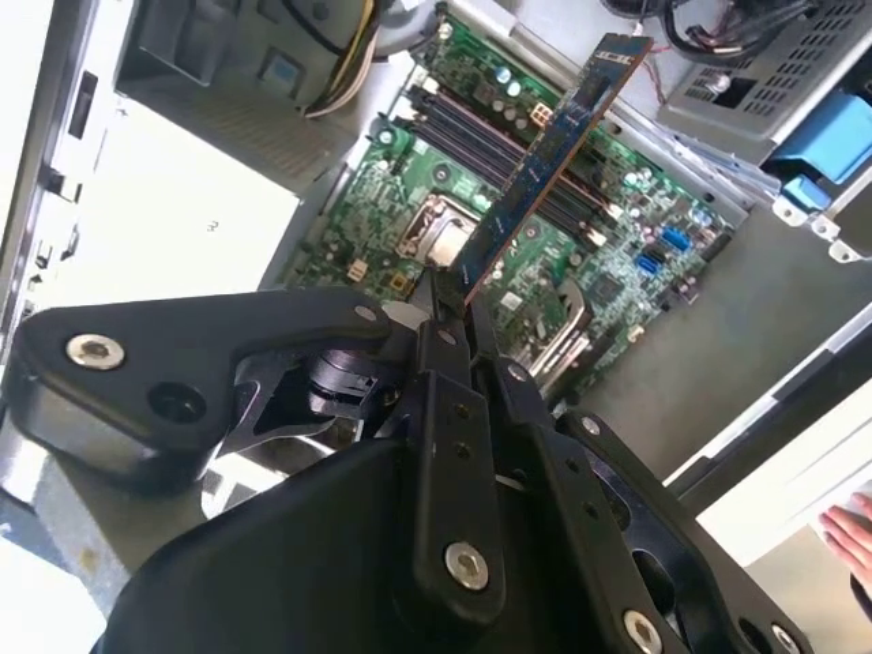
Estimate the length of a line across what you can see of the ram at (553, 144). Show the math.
Actual size ≈ 7.7 cm
Opposite edges: (459, 277), (632, 35)
Apparent size = sqrt((632 - 459)^2 + (277 - 35)^2) = 297 px
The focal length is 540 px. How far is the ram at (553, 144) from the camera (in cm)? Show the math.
Distance = focal length * actual size / apparent size = 540 * 7.7 / 297 = 14.0 cm
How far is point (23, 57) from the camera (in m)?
0.194
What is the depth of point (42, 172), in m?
0.217
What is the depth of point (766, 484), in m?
0.504
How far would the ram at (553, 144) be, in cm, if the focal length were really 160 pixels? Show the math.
Distance = focal length * actual size / apparent size = 160 * 7.7 / 297 = 4.1 cm
